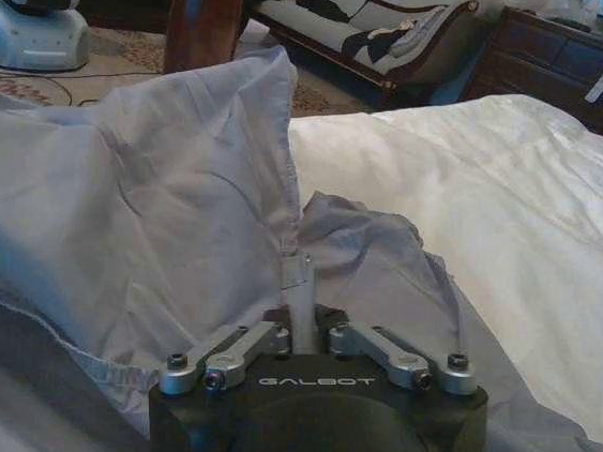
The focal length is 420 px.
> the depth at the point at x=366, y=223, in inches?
11.5 in
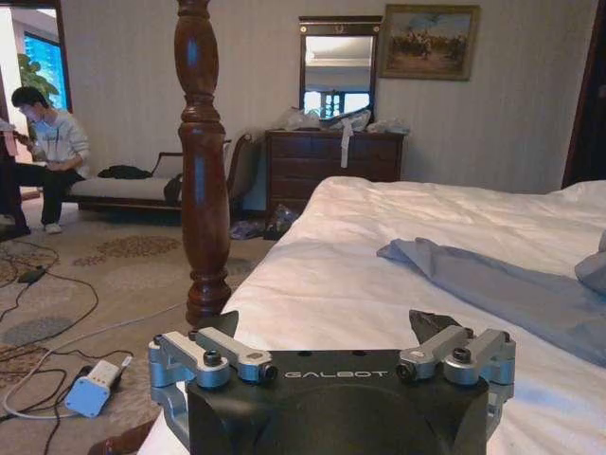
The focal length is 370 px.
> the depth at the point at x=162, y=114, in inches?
147.1 in
